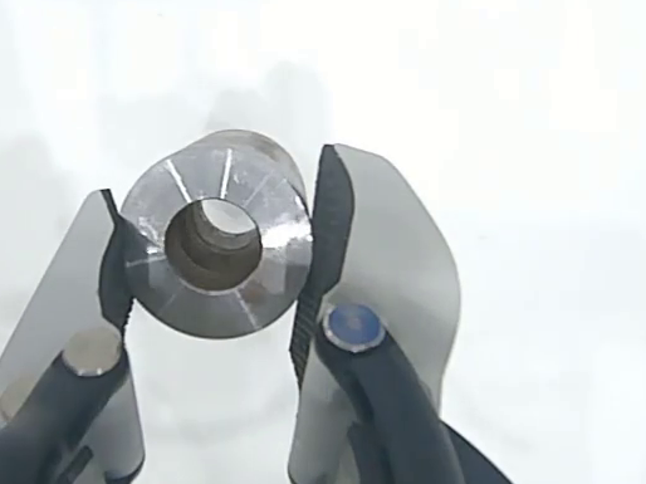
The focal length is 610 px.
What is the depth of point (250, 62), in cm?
17.7
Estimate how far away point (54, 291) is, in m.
0.10
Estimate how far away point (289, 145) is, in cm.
18.3
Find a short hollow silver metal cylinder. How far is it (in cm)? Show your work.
Pixel: (174, 213)
Endpoints: (206, 136), (228, 338)
Span in pixels = sqrt((228 - 206)^2 + (338 - 136)^2) = 203 px
Real span ≈ 3.9 cm
Distance from the camera = focal length * real span / span in pixels = 610 * 3.9 / 203 = 11.7 cm
